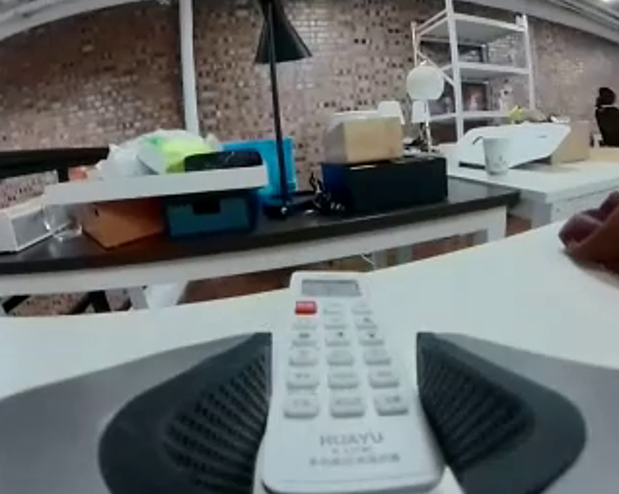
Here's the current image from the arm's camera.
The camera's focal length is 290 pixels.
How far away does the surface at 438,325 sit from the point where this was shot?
18 cm

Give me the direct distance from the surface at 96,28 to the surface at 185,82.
111 cm

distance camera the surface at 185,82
208 cm

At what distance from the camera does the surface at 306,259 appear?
49 cm

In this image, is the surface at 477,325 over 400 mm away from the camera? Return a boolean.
False

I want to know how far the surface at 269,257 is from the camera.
48 cm

